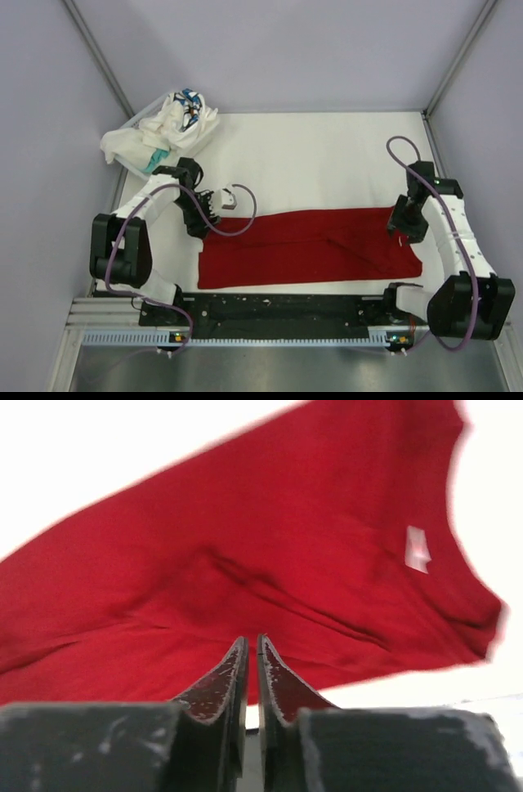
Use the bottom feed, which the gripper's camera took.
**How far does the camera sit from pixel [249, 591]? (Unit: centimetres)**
It's roughly 27.8 cm from the lens.

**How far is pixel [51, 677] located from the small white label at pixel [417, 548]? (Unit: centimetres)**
Close to 40.9 cm.

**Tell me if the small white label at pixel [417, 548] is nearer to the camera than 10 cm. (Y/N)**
N.

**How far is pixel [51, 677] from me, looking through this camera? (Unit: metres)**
Somewhere near 0.373 m.

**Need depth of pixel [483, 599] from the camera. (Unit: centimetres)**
Roughly 24.5 cm from the viewpoint.

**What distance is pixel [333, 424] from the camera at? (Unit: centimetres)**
21.5 cm from the camera.

